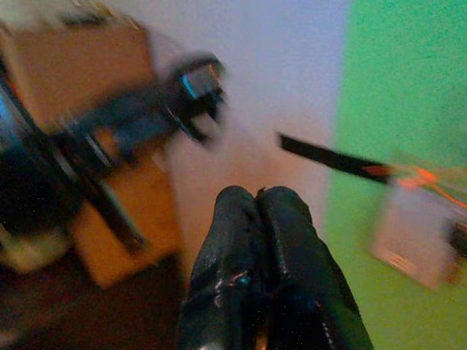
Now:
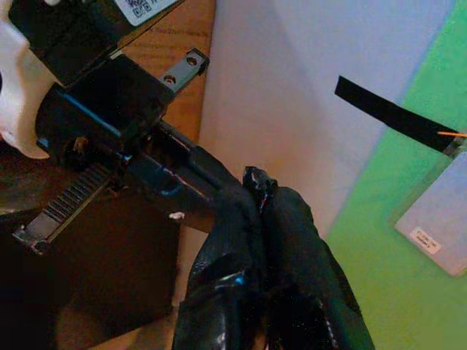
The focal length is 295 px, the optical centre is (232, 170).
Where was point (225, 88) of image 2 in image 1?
[185, 160]
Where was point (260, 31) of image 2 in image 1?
hidden
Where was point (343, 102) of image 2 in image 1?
[288, 153]
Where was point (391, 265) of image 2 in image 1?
[378, 289]
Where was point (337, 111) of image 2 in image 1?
[286, 163]
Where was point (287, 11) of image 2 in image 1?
hidden
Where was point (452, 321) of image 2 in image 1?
[445, 327]
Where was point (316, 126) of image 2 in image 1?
[273, 179]
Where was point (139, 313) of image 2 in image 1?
out of view
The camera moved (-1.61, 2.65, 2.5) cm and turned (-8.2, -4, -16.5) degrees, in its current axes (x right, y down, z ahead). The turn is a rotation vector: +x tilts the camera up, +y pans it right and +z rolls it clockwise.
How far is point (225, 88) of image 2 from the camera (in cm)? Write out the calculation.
Same point in image 1: (185, 160)
Lens distortion: small
Without the rotation = (185, 160) rotated by (8.2, 4, 16.5) degrees = (216, 108)
Disparity in y = 108 - 88 = 20 px
Pixels from centre = 108 - 170 = -62 px
Depth = (focal length * move down - pixels from centre * move ahead) / disparity = (295 * 2.65 - (-62) * 2.5) / 20 = (781.75 - (-155)) / 20 = 936.75 / 20 = 46.8 cm
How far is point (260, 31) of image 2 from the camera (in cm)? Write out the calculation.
Same point in image 1: hidden, so can't triangulate
Depth ≈ 38.2 cm
